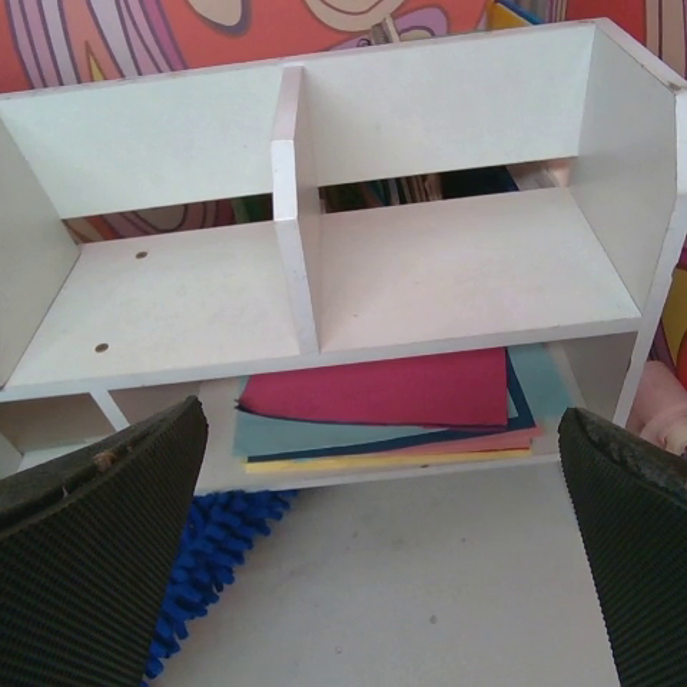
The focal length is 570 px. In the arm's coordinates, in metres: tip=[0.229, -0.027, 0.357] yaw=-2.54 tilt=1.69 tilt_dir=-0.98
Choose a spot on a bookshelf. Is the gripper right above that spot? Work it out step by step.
Bookshelf: at (475, 272)
Going straight down, the gripper lands at: (412, 594)
Gap right in the image ≈ 0.045 m
Gap up in the image ≈ 0.196 m
Image right, in the arm's axes = (cos(yaw), sin(yaw)) = (cos(-2.54), sin(-2.54)) = (-0.824, -0.566)
Image up, in the arm's axes = (-sin(yaw), cos(yaw)) = (0.566, -0.824)
Move = gap right · image right + gap up · image up = 0.045 · (-0.824, -0.566) + 0.196 · (0.566, -0.824) = (0.074, -0.187) m
Goal = tip + move = (0.229, -0.027) + (0.074, -0.187) = (0.303, -0.214) m
Length of the move = √(0.074² + (-0.187)²) = 0.201 m
Lined up (within 0.02 m)? 0.201 ≥ 0.02, so no
